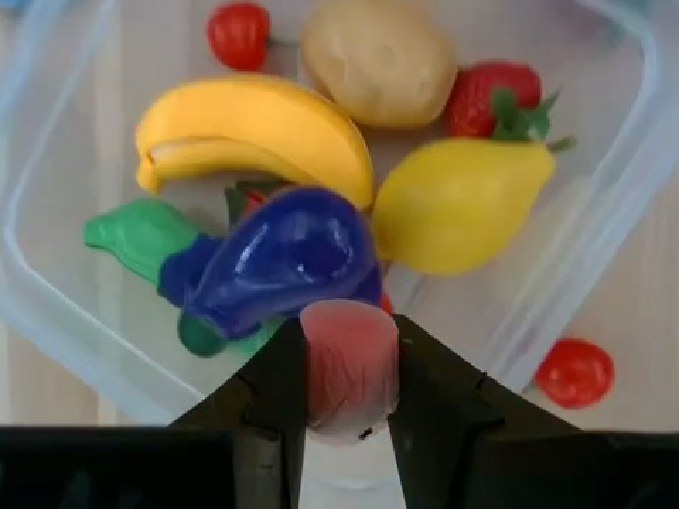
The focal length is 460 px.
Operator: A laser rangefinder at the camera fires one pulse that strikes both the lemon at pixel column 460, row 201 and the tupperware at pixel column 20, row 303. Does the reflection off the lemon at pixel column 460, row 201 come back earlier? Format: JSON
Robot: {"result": "yes"}
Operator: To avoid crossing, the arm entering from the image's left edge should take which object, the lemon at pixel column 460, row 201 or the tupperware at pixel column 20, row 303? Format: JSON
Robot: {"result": "the tupperware"}
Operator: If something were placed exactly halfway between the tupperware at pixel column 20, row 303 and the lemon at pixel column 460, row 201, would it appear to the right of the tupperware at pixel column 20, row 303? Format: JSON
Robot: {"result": "yes"}
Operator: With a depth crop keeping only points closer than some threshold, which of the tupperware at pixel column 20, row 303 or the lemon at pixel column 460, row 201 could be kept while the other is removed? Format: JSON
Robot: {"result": "the lemon"}
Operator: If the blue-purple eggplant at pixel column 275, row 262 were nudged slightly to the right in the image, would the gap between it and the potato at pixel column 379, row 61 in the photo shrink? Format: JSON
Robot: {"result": "yes"}
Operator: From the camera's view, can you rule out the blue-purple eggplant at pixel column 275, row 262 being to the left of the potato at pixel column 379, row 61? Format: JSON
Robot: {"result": "no"}
